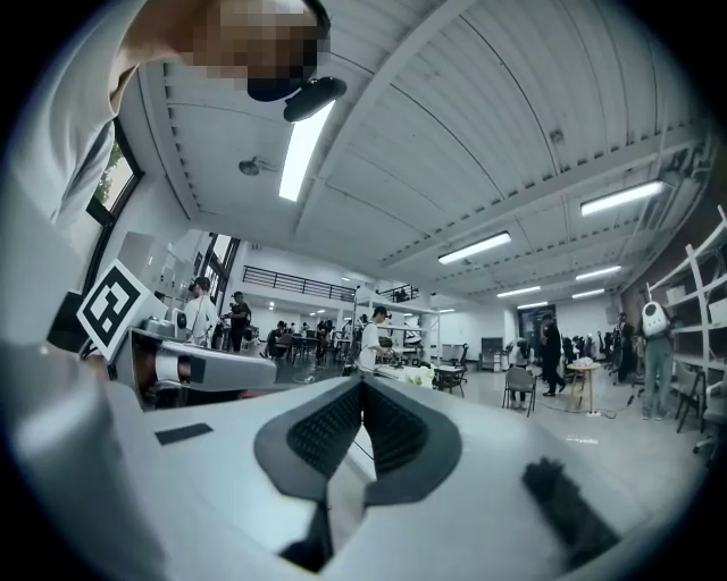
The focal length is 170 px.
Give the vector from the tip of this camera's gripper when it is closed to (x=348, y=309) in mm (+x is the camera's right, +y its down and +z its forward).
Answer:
(-623, 511, 5366)

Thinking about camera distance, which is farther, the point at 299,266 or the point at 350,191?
the point at 299,266

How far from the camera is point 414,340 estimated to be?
3451mm

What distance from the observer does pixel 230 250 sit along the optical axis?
4943 millimetres

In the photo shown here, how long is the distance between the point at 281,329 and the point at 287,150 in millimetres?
4440

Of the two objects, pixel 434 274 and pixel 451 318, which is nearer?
pixel 434 274

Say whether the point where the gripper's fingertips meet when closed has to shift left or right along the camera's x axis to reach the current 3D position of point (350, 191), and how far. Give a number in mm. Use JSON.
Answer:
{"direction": "left", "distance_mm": 210}

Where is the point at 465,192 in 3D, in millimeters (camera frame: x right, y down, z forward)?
(1208, -1237, 1770)

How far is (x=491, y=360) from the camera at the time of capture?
505.0 centimetres

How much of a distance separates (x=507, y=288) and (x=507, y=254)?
6.418ft

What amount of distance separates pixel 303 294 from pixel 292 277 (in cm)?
65.0

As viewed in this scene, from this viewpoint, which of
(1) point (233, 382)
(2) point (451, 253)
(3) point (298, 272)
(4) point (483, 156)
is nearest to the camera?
(1) point (233, 382)

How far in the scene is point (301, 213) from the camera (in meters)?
2.182

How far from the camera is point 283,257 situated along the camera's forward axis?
202.57 inches

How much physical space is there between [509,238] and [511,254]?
1529 millimetres

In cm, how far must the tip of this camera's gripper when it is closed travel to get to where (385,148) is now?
194.4

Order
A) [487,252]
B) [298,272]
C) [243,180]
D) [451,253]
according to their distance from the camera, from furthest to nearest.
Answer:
[298,272]
[487,252]
[451,253]
[243,180]

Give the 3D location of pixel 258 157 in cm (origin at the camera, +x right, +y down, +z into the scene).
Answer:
(-119.3, -147.6, 138.4)

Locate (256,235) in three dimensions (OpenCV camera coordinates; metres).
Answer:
(-1.914, -0.972, 2.548)

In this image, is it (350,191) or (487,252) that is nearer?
(350,191)

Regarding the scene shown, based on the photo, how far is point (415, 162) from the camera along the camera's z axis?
1507 millimetres

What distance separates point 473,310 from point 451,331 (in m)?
1.095

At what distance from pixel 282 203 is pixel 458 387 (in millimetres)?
5342

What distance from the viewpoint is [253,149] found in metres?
1.278

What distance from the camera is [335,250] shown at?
3.260 metres

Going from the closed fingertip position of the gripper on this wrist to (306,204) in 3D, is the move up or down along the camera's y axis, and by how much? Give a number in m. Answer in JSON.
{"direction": "up", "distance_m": 1.147}

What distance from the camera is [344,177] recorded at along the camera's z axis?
5.766 ft
